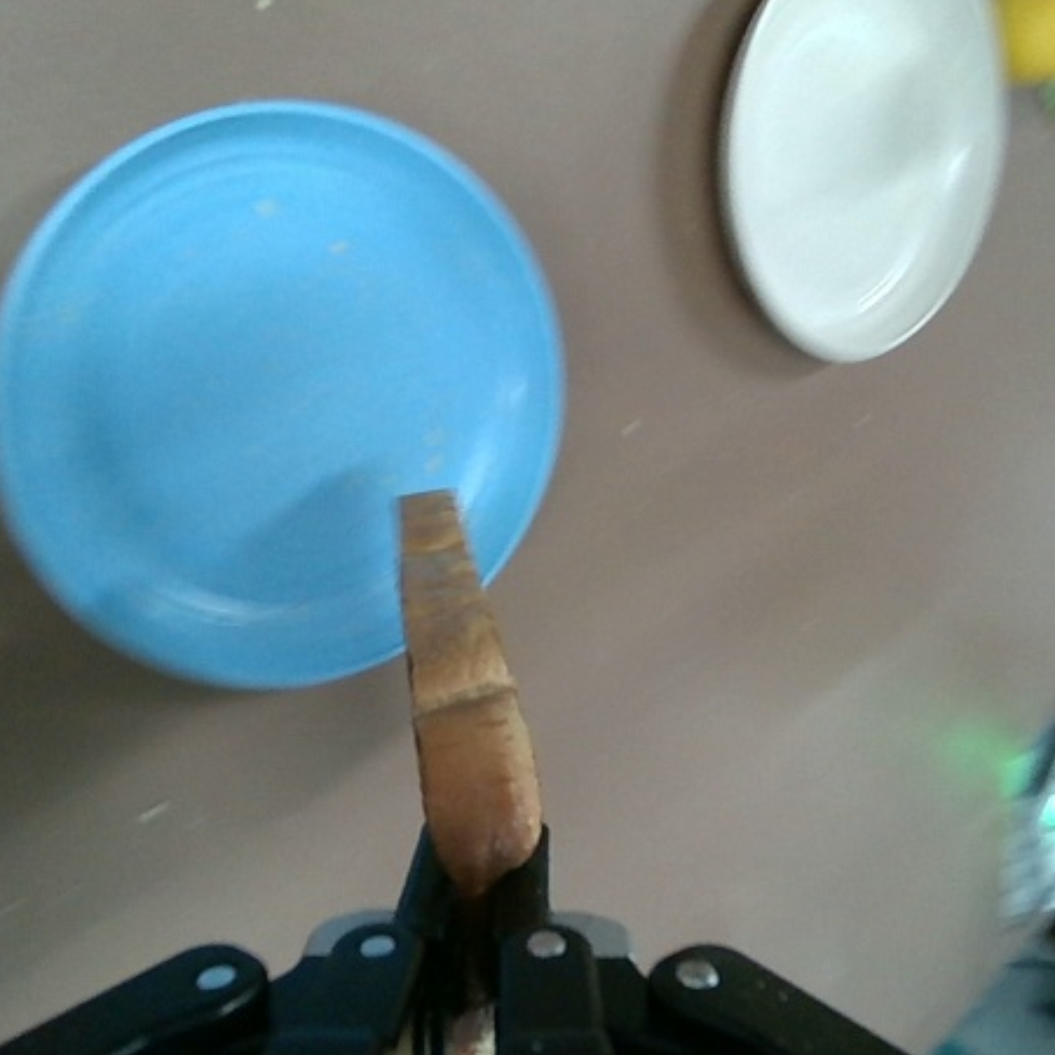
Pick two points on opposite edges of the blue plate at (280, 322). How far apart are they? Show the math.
Physical size ≈ 20.2 cm
Edges: (42, 578), (499, 203)
Apparent size = √((499 - 42)² + (578 - 203)²) = 591 px
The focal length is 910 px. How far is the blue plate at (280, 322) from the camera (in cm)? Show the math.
Distance from the camera = focal length × physical size / apparent size = 910 × 20.2 / 591 = 31.1 cm
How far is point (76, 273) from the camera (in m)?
0.28
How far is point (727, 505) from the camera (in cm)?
46.2
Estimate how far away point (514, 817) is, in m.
0.14
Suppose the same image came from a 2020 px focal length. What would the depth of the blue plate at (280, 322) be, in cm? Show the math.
Distance from the camera = focal length × physical size / apparent size = 2020 × 20.2 / 591 = 69.0 cm
